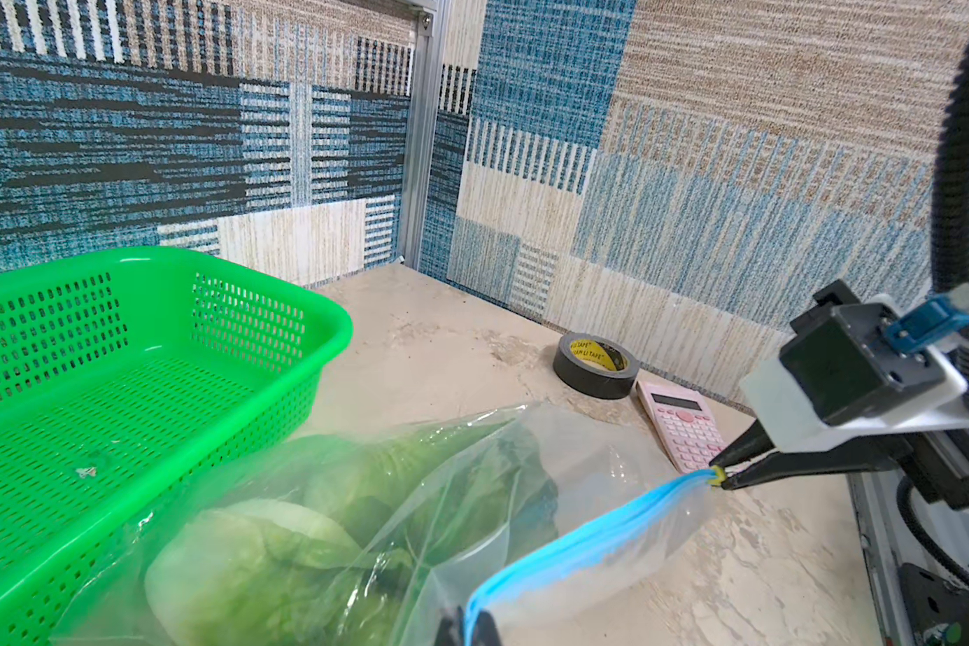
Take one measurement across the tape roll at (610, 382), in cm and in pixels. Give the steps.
Physical size ≈ 9.9 cm
Opposite edges: (557, 352), (634, 381)
Apparent size = √((634 − 557)² + (381 − 352)²) = 82 px
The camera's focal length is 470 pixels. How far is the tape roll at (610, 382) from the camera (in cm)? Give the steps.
Depth = focal length × physical size / apparent size = 470 × 9.9 / 82 = 56.7 cm
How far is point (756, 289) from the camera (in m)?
0.601
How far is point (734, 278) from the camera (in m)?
0.610
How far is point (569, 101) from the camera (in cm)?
64.2
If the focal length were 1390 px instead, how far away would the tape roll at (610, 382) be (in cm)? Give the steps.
Depth = focal length × physical size / apparent size = 1390 × 9.9 / 82 = 167.8 cm
